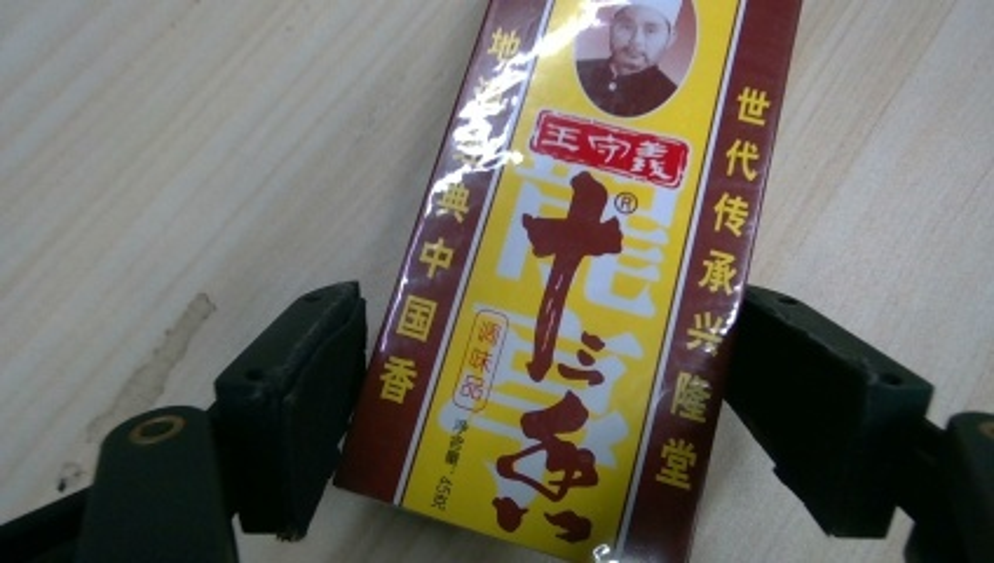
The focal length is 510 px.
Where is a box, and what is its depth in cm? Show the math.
Location: (533, 430)
Edge pixels: (418, 221), (741, 292)
Size in pixels = √((741 − 418)² + (292 − 221)²) = 331 px
True size ≈ 5.2 cm
Distance from the camera = focal length × true size ÷ size in pixels = 510 × 5.2 ÷ 331 = 8.0 cm
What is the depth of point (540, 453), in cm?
7.6
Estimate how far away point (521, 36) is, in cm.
8.7
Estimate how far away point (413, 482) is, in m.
0.077
